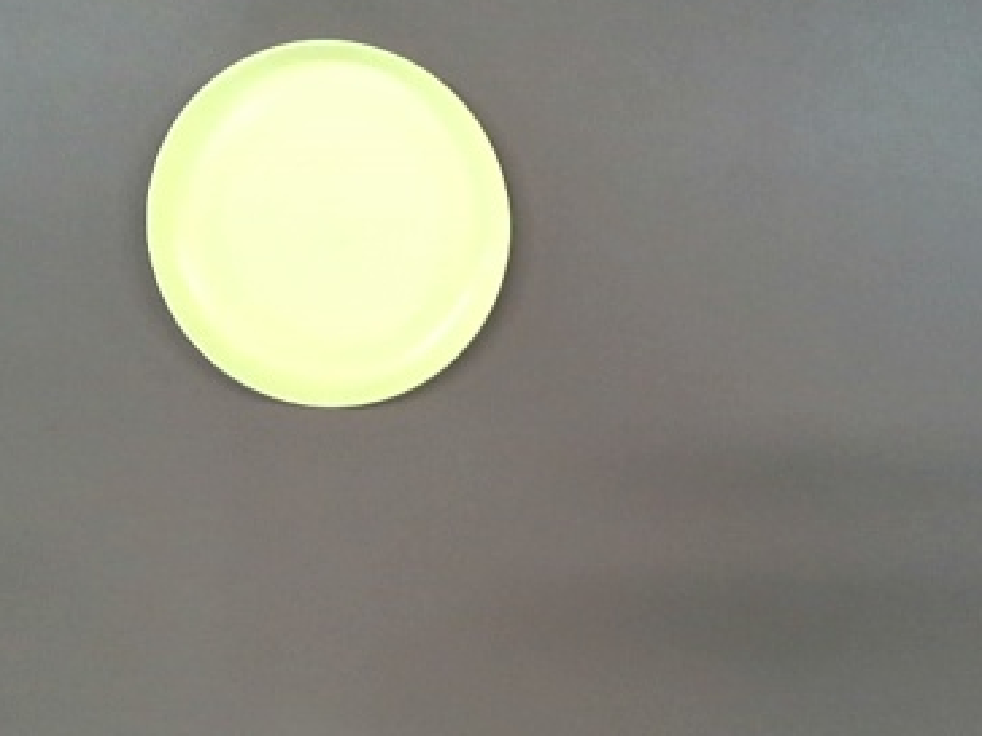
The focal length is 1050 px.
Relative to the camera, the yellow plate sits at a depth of 54.2 cm.
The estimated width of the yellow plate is 18.4 cm.
